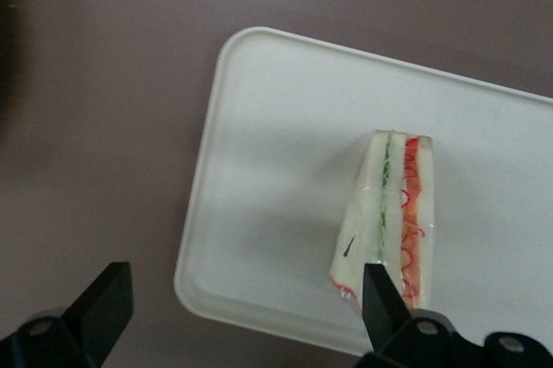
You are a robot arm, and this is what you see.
Query: How far ahead of the fingertips is the tray located at <277, 188>, measured along the gripper's pointing direction?
Result: About 18.0 cm along the axis.
Query: Need the left-right offset of the tray located at <277, 188> wrt the fingertips.
Result: Approximately 1.1 cm right.
